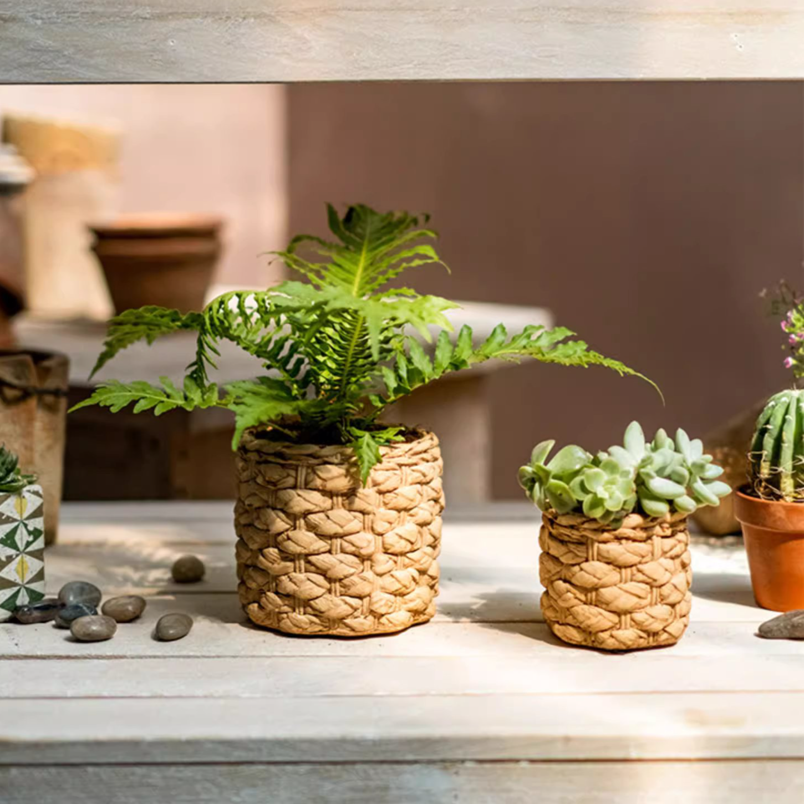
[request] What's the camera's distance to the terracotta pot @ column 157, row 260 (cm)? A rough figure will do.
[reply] It's roughly 211 cm from the lens.
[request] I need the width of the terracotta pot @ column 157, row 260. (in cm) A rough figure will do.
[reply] About 14 cm.
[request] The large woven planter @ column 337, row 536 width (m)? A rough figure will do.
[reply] I'd say 0.14 m.
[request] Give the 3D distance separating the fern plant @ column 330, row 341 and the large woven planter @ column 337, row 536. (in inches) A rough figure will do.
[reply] 5 in or so.
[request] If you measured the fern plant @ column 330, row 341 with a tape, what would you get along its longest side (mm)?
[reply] around 385 mm
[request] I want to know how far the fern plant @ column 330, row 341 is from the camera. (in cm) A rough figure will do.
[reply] The depth is 122 cm.
